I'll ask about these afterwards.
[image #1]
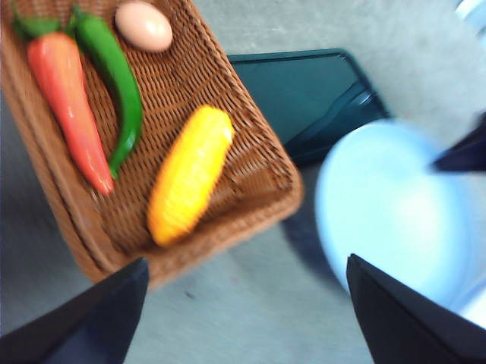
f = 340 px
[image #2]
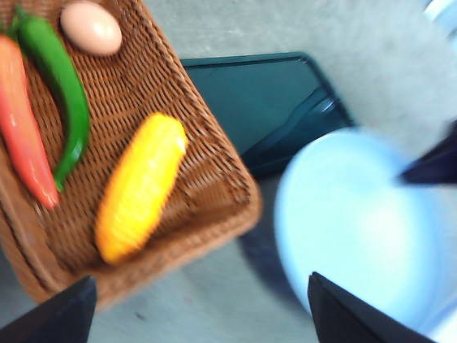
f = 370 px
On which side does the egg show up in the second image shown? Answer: left
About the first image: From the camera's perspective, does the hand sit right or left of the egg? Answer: right
